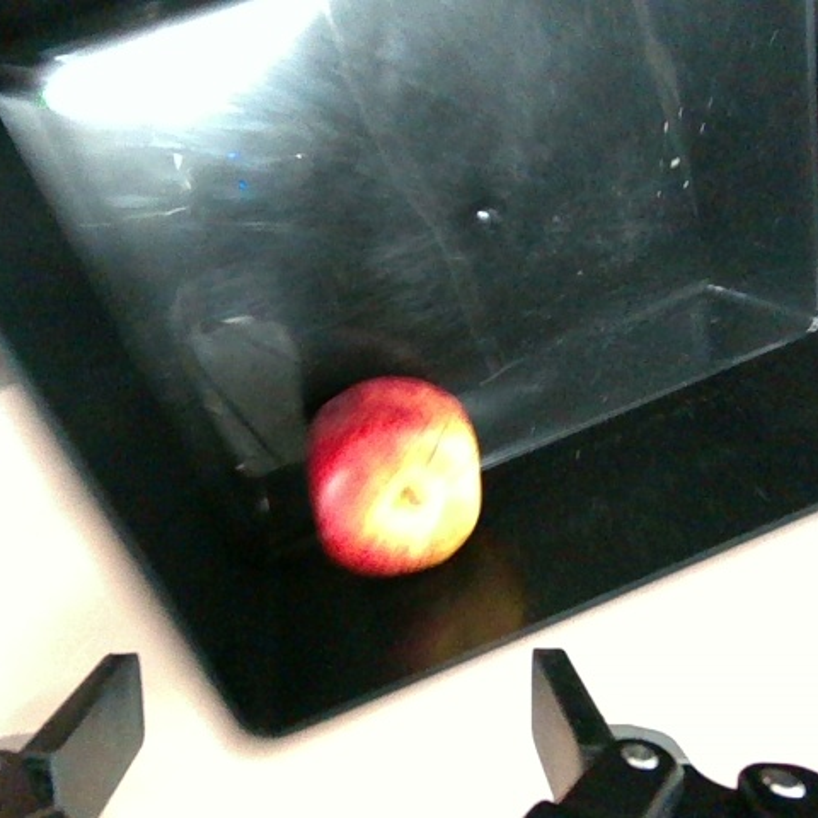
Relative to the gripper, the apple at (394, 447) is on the right.
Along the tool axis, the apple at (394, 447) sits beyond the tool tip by 0.080 meters.
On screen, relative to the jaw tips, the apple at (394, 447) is higher.
